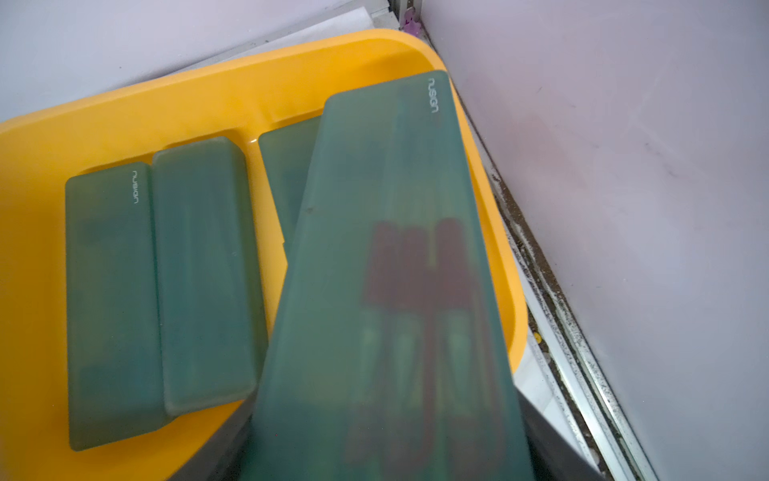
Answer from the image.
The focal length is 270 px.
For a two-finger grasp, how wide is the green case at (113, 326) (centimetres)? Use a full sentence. The width across the green case at (113, 326) works out to 6.8 centimetres.
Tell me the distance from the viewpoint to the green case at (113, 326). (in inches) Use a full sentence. From the viewpoint of this photo, the green case at (113, 326) is 7.9 inches away.
